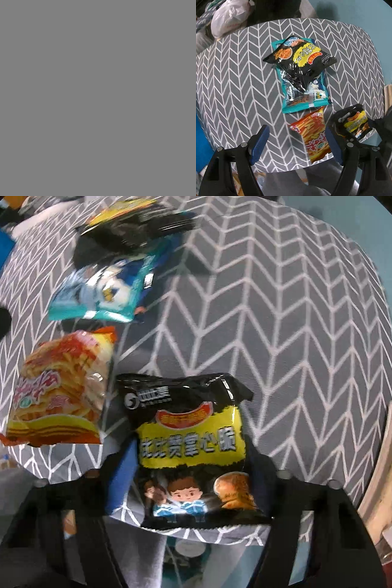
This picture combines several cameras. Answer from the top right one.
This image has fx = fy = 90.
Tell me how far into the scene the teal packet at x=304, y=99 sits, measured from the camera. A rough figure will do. 163 millimetres
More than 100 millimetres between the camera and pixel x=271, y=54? Yes
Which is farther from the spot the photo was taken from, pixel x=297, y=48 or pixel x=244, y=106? Pixel x=244, y=106
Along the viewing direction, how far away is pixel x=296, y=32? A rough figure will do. 182 millimetres
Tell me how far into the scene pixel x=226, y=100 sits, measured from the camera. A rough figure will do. 169 millimetres
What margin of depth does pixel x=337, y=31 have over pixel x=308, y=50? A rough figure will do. 52 millimetres
